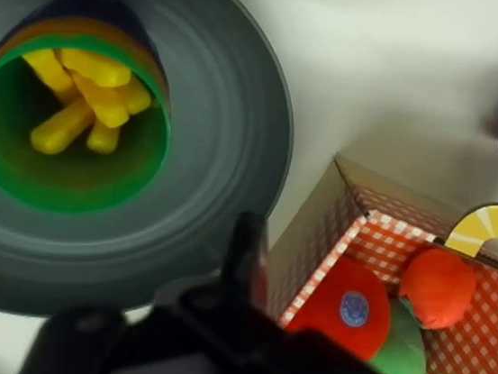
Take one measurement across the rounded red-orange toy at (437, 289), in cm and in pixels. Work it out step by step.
Physical size ≈ 5.1 cm
Edges: (401, 278), (472, 300)
Size in pixels = √((472 - 401)² + (300 - 278)²) = 74 px
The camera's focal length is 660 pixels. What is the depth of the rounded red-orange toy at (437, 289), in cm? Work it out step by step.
Depth = focal length · physical size / size in pixels = 660 · 5.1 / 74 = 45.5 cm
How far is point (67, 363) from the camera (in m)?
0.098
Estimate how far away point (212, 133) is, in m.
0.408
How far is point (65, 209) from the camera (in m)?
0.283
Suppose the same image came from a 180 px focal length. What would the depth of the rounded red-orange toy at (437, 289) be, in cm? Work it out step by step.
Depth = focal length · physical size / size in pixels = 180 · 5.1 / 74 = 12.4 cm
